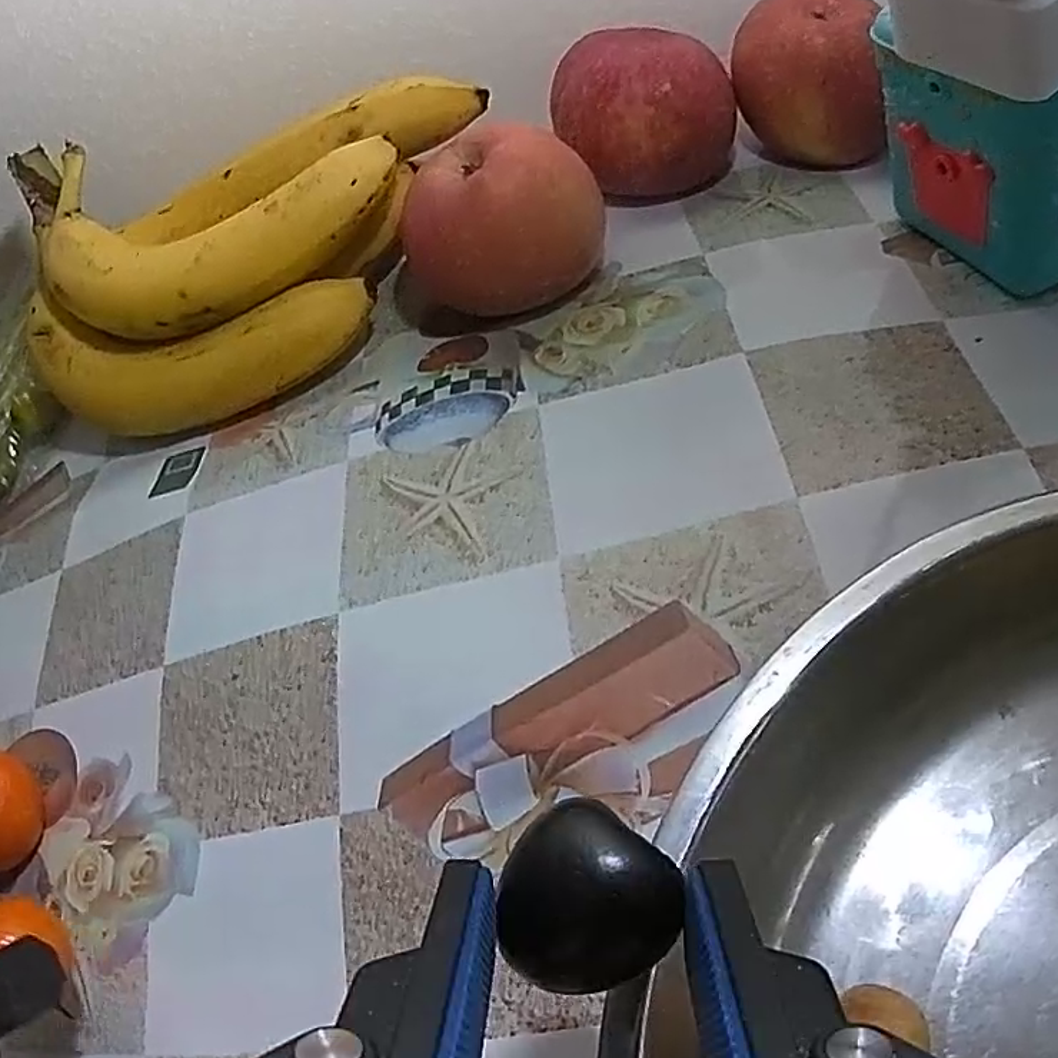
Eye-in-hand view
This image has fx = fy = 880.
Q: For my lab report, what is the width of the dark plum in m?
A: ~0.027 meters.
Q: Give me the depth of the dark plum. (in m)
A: ~0.118 meters.
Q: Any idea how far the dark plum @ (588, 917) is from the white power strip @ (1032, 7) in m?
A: ~0.221 meters.
